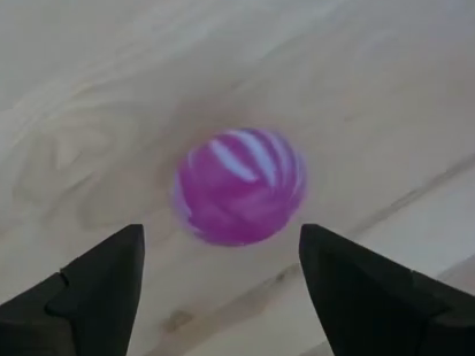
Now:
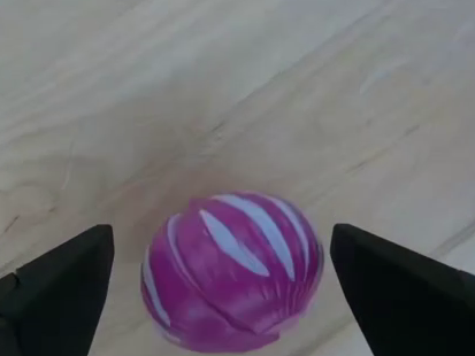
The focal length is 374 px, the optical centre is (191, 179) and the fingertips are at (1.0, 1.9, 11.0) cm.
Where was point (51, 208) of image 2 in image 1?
[108, 143]
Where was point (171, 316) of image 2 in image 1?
[193, 210]
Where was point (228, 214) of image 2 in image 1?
[231, 143]
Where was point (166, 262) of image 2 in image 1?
[189, 176]
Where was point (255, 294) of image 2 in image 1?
[250, 195]
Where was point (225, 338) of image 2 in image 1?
[233, 226]
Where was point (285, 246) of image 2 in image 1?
[271, 163]
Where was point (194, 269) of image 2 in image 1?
[208, 183]
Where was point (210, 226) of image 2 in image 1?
[219, 152]
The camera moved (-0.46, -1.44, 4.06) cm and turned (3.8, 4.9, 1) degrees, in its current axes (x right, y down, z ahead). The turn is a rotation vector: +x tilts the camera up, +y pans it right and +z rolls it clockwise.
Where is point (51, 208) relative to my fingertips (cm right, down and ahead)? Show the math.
Match in image 1: (108, 143)
Lens distortion: small
With the camera's turn undone = (108, 143) rotated by (-3.8, -4.9, -1) degrees = (74, 169)
Parallax in y = 169 - 208 = -39 px
Pixels from centre = 169 - 179 = -10 px
Depth = (focal length * move down - pixels from centre * move ahead) / parallax = (374 * (-1.44) - (-10) * 4.06) / (-39) = (-538.56 - (-40.6)) / (-39) = -497.96 / (-39) = 12.8 cm
Right of the camera = (x - centre x) * depth / focal length = (51 - 191) * 12.8 / 374 = -4.8 cm
Down from the camera = (y - centre y) * depth / focal length = (208 - 179) * 12.8 / 374 = 1.0 cm
Offset = (right, down, depth) - fingertips = (-4.8, 1.0, 12.8) - (1.0, 1.9, 11.0) = (-5.8, -0.9, 1.8) cm
Would closing now pinch that exact spot? no
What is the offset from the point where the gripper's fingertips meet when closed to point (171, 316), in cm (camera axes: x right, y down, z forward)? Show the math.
Match in image 1: (193, 210)
Lens distortion: small
With the camera's turn undone = (193, 210) rotated by (-3.8, -4.9, -1) degrees = (162, 236)
Parallax in y = 236 - 316 = -80 px
Pixels from centre = 236 - 179 = 57 px
Depth = (focal length * move down - pixels from centre * move ahead) / parallax = (374 * (-1.44) - 57 * 4.06) / (-80) = (-538.56 - 231.42) / (-80) = -769.98 / (-80) = 9.6 cm
Right of the camera = (x - centre x) * depth / focal length = (171 - 191) * 9.6 / 374 = -0.5 cm
Down from the camera = (y - centre y) * depth / focal length = (316 - 179) * 9.6 / 374 = 3.5 cm
Offset = (right, down, depth) - fingertips = (-0.5, 3.5, 9.6) - (1.0, 1.9, 11.0) = (-1.5, 1.6, -1.4) cm
Would closing now pinch that exact spot? maybe
